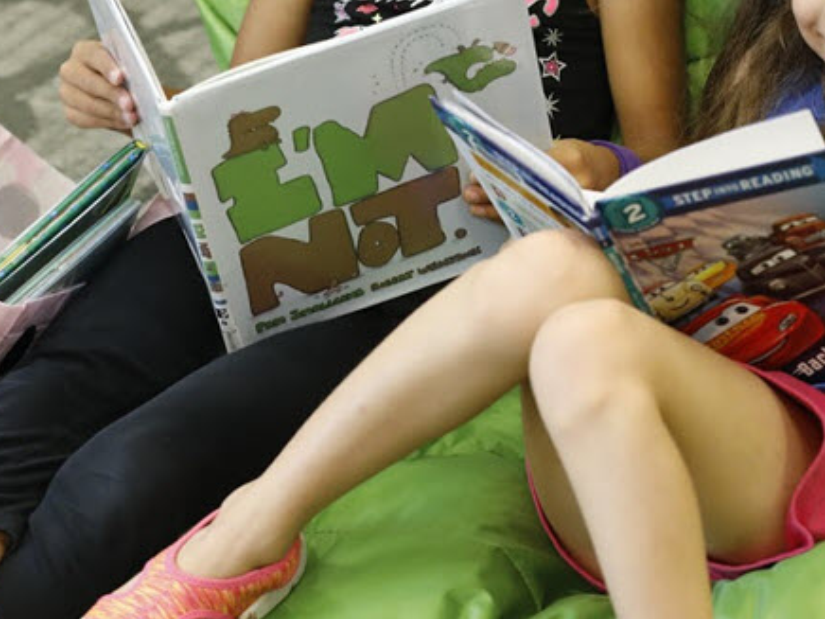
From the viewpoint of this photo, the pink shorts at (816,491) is 199.4 centimeters away.
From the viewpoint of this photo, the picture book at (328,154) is 212.6 centimeters away.
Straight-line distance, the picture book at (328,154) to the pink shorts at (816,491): 39.4 centimeters.
